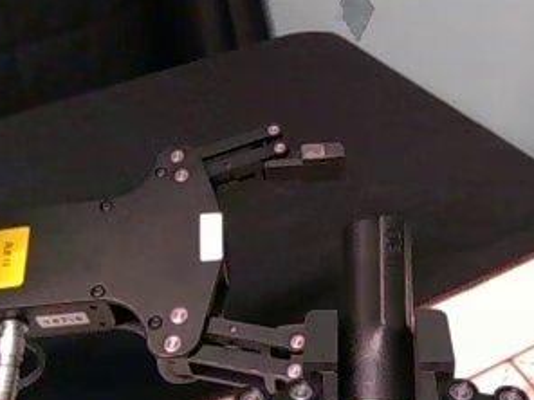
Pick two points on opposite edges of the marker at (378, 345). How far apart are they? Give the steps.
Physical size ≈ 1.6 cm
Endpoints: (341, 345), (414, 345)
Apparent size = 414 - 341 = 73 px
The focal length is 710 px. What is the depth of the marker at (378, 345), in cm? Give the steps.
Depth = focal length · physical size / apparent size = 710 · 1.6 / 73 = 15.6 cm
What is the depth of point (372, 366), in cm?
15.4
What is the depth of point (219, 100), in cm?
65.0
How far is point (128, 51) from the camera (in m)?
0.932
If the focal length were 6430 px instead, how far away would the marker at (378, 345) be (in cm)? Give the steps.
Depth = focal length · physical size / apparent size = 6430 · 1.6 / 73 = 140.9 cm
